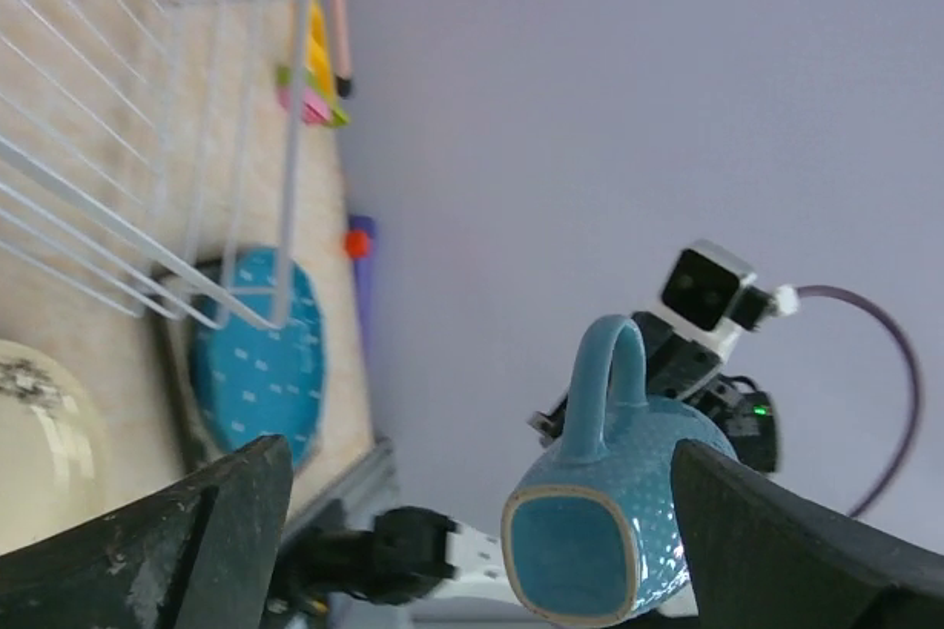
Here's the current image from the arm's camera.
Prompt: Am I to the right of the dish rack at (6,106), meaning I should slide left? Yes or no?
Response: Yes

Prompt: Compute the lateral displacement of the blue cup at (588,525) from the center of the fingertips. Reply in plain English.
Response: The left-right offset of the blue cup with respect to the end effector is 3.7 cm to the right.

